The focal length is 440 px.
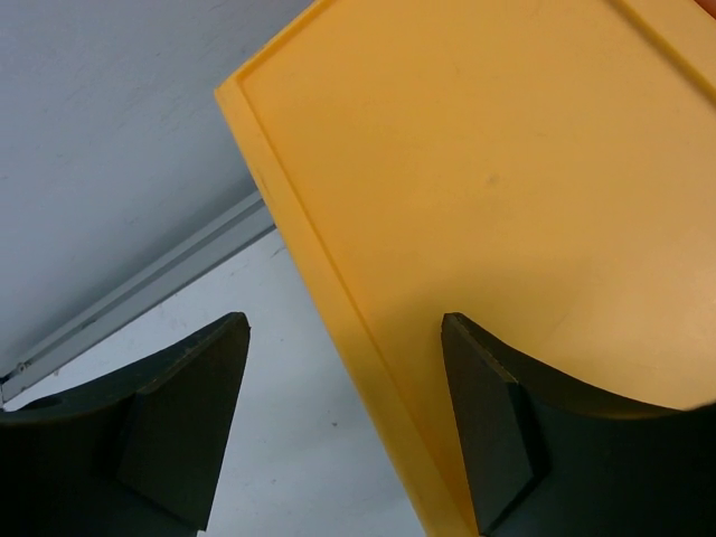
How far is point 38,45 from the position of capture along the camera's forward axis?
0.784ft

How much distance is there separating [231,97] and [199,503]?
0.564 ft

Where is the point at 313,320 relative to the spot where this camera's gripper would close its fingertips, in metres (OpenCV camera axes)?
(-0.031, 0.020, 0.195)

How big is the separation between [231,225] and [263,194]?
0.239 metres

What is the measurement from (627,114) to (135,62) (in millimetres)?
277

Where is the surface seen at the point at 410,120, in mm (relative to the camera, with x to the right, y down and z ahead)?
(19, -61, 172)

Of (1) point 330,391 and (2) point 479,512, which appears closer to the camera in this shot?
(2) point 479,512

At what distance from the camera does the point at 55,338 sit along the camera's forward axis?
0.482 meters

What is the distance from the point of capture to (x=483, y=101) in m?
0.162

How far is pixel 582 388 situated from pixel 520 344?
64 mm

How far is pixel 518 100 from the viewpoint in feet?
0.516

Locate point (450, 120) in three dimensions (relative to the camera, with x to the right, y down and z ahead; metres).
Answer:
(0.034, -0.059, 0.166)

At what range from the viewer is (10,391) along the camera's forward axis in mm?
486

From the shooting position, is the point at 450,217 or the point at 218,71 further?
the point at 218,71

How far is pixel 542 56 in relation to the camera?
0.157 meters

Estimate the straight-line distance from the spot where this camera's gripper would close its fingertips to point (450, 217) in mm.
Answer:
55

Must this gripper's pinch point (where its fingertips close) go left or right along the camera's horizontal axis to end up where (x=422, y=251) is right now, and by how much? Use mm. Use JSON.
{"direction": "right", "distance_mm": 28}

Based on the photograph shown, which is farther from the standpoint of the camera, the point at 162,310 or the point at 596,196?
the point at 162,310

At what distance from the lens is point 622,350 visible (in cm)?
13.3

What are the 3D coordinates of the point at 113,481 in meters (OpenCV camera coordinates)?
(-0.041, 0.034, 0.071)

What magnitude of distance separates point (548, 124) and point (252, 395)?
29.6 cm

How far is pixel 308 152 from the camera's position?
18.6cm

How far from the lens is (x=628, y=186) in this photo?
14.0cm

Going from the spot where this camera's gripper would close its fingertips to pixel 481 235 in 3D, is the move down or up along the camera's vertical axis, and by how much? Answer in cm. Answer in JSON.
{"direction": "up", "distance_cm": 3.0}

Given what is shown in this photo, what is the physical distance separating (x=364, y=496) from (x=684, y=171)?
0.275 metres

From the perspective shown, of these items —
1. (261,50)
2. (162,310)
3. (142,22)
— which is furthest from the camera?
(162,310)

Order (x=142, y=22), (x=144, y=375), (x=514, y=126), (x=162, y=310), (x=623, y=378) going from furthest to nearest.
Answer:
(x=162, y=310), (x=142, y=22), (x=514, y=126), (x=623, y=378), (x=144, y=375)
